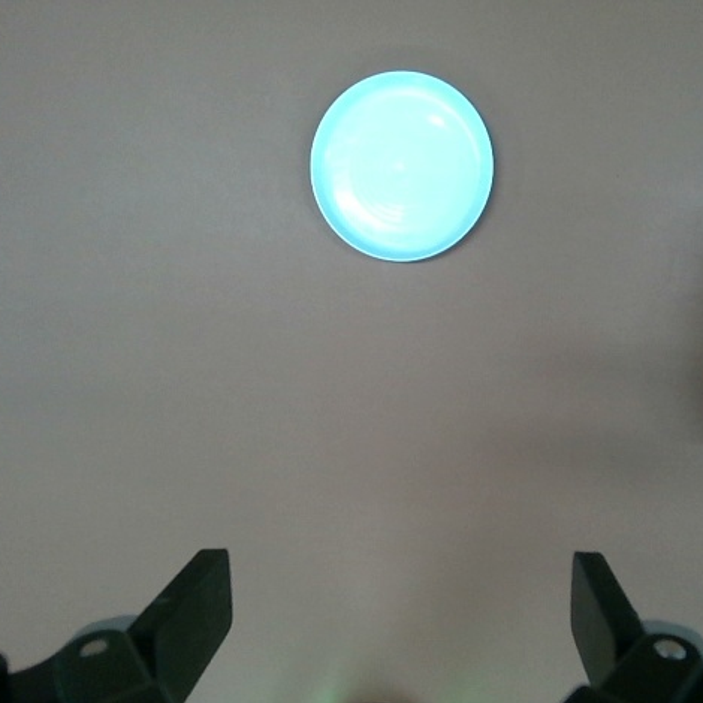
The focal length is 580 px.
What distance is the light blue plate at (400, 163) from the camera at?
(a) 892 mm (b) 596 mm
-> (b)
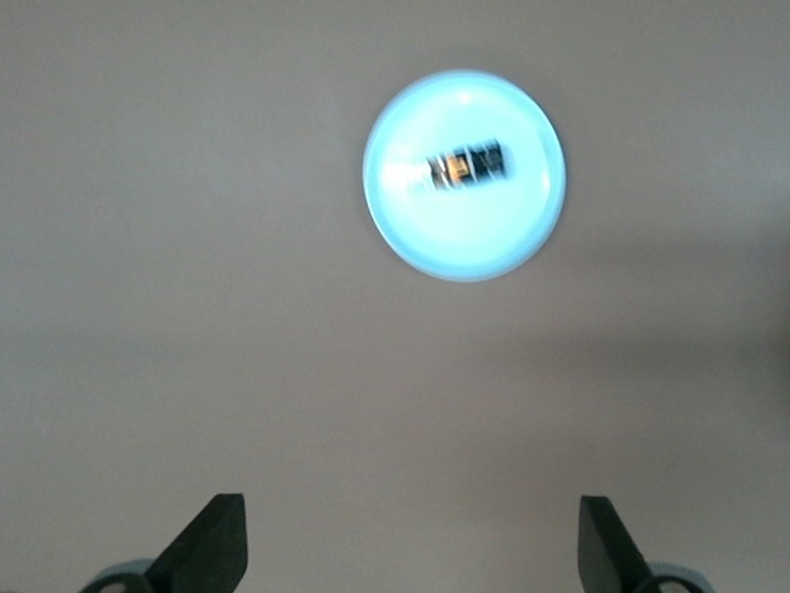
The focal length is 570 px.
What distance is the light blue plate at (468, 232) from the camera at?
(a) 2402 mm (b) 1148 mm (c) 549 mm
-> (c)
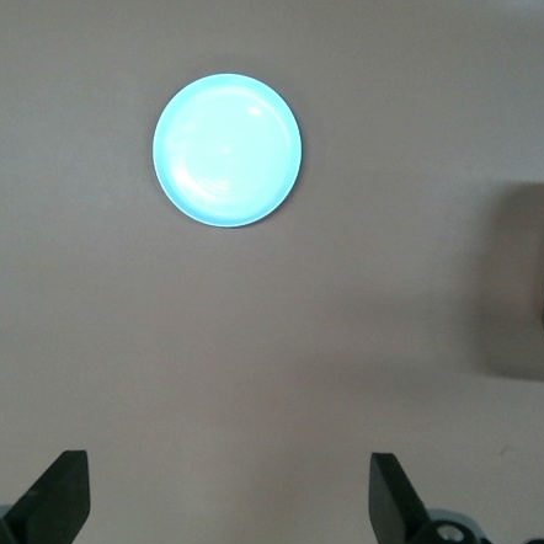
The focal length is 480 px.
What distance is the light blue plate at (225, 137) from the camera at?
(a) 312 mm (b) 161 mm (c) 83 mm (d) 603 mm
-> (d)
